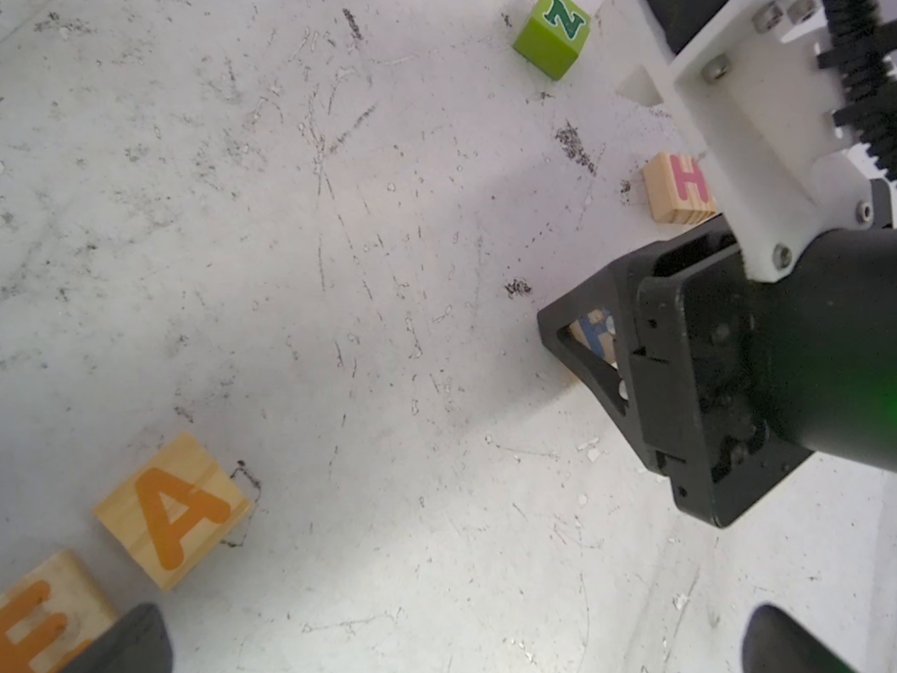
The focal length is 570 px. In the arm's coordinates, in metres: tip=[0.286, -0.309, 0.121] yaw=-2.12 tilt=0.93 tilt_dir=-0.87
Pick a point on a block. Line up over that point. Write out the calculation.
Block: at (175, 509)
Where the gripper would land: (341, 607)
Gap right in the image ~ -0.053 m
Gap up in the image ~ 0.025 m
Image right, in the arm's axes = (cos(yaw), sin(yaw)) = (cos(-2.12), sin(-2.12)) = (-0.522, -0.853)
Image up, in the arm's axes = (-sin(yaw), cos(yaw)) = (0.853, -0.522)
Move = gap right * image right + gap up * image up = -0.053 * (-0.522, -0.853) + 0.025 * (0.853, -0.522) = (0.049, 0.032) m
Goal = tip + move = (0.286, -0.309) + (0.049, 0.032) = (0.335, -0.277) m
Distance to move = sqrt(0.049**2 + 0.032**2) = 0.059 m
Lined up before moving (within 0.02 m)? 0.059 >= 0.02, so no
